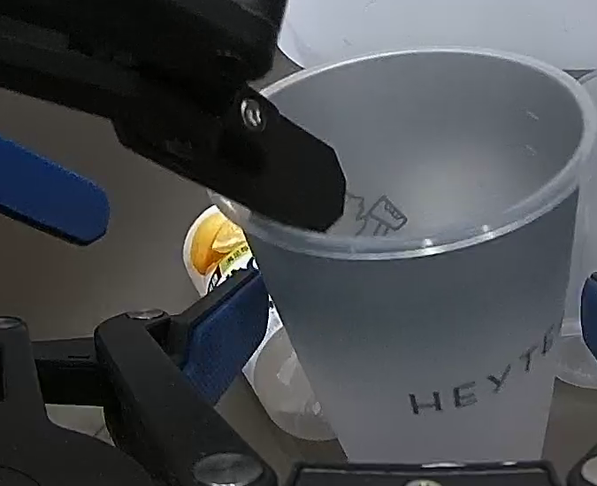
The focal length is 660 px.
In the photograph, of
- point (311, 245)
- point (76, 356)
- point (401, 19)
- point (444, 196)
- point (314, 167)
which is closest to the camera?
point (76, 356)

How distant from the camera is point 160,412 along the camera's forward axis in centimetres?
7.7

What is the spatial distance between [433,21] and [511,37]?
0.067 metres

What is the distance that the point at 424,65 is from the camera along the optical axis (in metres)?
0.162

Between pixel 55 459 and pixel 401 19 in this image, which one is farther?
pixel 401 19

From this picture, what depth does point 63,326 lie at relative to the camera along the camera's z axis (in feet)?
1.260

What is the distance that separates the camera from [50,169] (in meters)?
0.184

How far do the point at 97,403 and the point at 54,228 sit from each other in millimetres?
104

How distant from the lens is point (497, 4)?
1.593 feet

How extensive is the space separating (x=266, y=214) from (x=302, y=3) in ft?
1.529

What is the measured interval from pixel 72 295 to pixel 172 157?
302 mm

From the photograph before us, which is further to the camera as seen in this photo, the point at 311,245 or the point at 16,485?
the point at 311,245

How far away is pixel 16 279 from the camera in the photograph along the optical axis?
14.40 inches

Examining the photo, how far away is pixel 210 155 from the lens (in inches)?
4.64

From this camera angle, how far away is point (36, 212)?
0.599 ft

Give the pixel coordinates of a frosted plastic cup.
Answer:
(430, 291)

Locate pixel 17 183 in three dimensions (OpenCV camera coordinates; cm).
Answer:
(-8.1, -1.4, 17.6)

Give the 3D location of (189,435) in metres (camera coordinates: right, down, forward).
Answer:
(-0.013, 0.022, 0.072)
